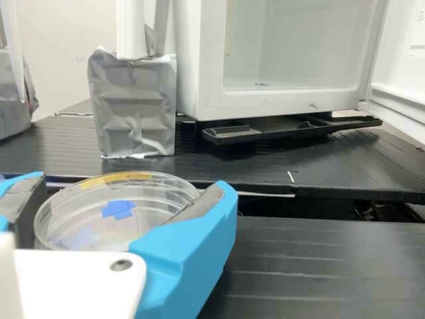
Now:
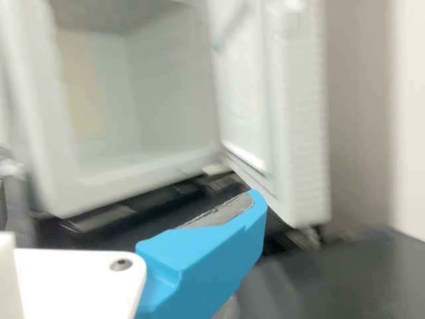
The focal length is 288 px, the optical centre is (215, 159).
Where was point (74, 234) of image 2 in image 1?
[213, 139]
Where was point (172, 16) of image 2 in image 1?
out of view
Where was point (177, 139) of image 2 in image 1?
[307, 72]
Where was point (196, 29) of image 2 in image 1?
out of view
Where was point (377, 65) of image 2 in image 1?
out of view
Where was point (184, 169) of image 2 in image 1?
[318, 104]
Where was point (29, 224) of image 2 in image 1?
[175, 122]
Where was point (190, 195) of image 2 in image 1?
[321, 134]
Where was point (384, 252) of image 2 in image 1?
out of view
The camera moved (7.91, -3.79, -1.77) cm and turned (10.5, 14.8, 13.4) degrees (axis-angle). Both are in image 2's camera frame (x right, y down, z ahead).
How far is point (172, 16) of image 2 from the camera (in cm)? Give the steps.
Match in image 1: out of view, so can't triangulate
Depth by eye ≈ 57.7 cm
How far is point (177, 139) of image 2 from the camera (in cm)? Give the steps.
Match in image 1: (307, 72)
Lens distortion: small
Without the rotation = (307, 72) rotated by (-10.5, -14.8, -13.4) degrees = (213, 120)
Shift in x = 213 - 177 = 36 px
Pixels from centre = 213 - 215 = -2 px
Depth = (focal length · move right - pixels from centre · move ahead) / shift = (288 · 7.91 - (-2) · (-1.77)) / 36 = (2278.08 - 3.54) / 36 = 2274.54 / 36 = 63.2 cm
